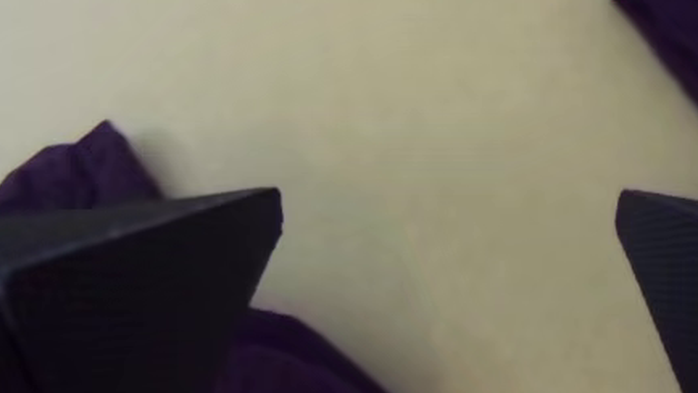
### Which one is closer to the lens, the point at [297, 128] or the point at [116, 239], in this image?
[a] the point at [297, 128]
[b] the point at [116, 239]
[b]

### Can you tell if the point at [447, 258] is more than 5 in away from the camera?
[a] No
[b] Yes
[b]

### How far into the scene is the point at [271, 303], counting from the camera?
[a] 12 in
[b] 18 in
[a]

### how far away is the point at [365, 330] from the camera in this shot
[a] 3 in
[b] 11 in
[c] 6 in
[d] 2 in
[b]

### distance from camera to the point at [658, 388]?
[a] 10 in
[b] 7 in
[a]

